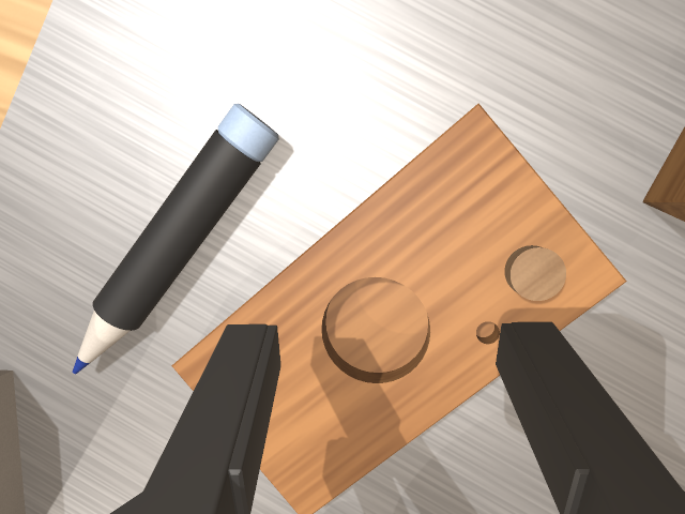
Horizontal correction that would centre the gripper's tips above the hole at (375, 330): 0.007 metres
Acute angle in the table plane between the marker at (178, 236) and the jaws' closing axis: 51°
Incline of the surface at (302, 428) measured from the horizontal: 0°
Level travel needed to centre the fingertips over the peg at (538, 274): 0.040 metres
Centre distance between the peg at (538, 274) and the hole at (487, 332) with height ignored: 0.021 metres
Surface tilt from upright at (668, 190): 0°
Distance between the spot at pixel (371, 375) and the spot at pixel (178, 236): 0.071 metres
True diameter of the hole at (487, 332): 0.006 metres
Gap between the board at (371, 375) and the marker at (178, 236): 0.017 metres
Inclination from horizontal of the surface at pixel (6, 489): 90°
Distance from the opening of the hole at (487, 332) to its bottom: 0.007 metres
